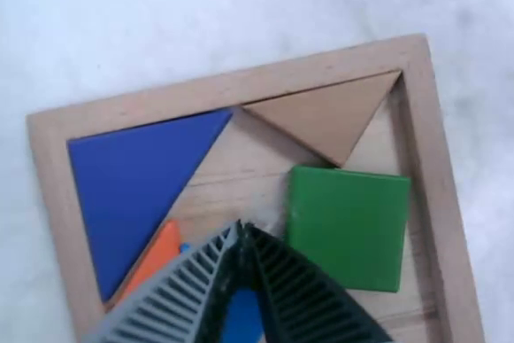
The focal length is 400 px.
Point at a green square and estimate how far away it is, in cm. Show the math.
Location: (349, 225)
Edges: (286, 222), (405, 235)
Apparent size = sqrt((405 - 286)**2 + (235 - 222)**2) = 120 px
Physical size ~ 3.2 cm
Distance from the camera = focal length * physical size / apparent size = 400 * 3.2 / 120 = 10.7 cm
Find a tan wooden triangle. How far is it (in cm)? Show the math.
Location: (322, 120)
Edges: (321, 87), (338, 165)
Apparent size = sqrt((338 - 321)**2 + (165 - 87)**2) = 80 px
Physical size ~ 2.1 cm
Distance from the camera = focal length * physical size / apparent size = 400 * 2.1 / 80 = 10.5 cm
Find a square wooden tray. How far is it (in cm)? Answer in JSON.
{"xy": [429, 155], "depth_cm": 11.0}
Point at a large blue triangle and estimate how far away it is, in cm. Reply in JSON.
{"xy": [132, 181], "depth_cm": 10.5}
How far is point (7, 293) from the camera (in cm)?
11.5
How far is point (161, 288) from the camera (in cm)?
9.5
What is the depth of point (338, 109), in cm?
10.7
